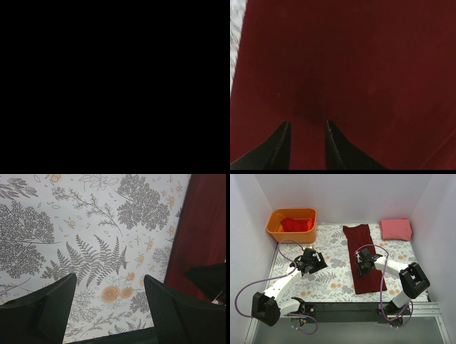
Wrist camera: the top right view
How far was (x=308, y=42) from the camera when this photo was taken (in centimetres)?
13.6

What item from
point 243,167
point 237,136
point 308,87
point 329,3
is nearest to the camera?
point 243,167

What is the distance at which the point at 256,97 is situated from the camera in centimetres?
15.5

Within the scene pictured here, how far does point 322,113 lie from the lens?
153 millimetres

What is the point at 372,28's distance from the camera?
0.421 feet

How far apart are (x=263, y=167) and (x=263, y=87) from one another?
0.079 m

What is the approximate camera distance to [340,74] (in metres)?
0.141

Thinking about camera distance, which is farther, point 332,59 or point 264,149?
point 332,59

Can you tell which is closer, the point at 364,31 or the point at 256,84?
the point at 364,31

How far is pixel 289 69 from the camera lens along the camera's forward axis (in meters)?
0.144

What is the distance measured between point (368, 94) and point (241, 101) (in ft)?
0.256

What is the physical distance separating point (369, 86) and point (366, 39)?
25 millimetres

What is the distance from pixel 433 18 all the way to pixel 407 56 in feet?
0.066

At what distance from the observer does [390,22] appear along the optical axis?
0.414 feet

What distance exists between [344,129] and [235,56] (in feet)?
0.249

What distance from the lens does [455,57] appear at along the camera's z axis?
129mm

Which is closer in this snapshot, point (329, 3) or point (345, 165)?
point (345, 165)

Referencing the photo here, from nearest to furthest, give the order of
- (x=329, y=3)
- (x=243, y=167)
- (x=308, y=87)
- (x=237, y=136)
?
(x=243, y=167)
(x=329, y=3)
(x=308, y=87)
(x=237, y=136)

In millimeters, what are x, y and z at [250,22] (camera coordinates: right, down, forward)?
(-49, -33, 138)

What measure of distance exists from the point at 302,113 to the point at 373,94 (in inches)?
1.68

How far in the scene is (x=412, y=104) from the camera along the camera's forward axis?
143mm

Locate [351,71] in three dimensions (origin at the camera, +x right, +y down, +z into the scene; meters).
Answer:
(0.004, -0.007, 0.139)

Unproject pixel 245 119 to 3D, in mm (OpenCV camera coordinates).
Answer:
(-63, 22, 166)
